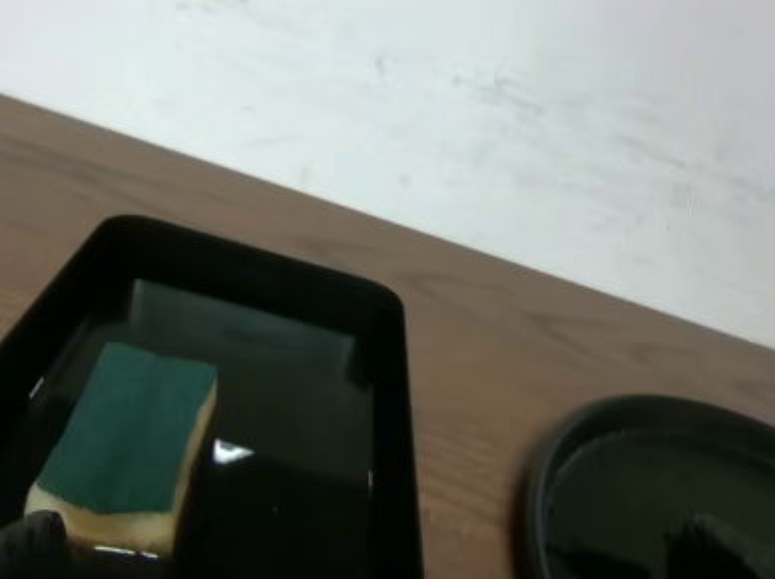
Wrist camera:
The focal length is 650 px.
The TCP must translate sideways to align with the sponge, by 10.0 centimeters to the left.
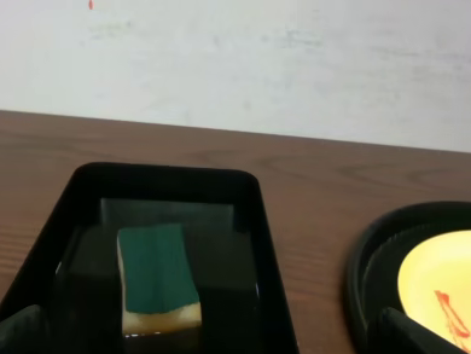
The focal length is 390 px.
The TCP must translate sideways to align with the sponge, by 3.5 centimeters to the left.
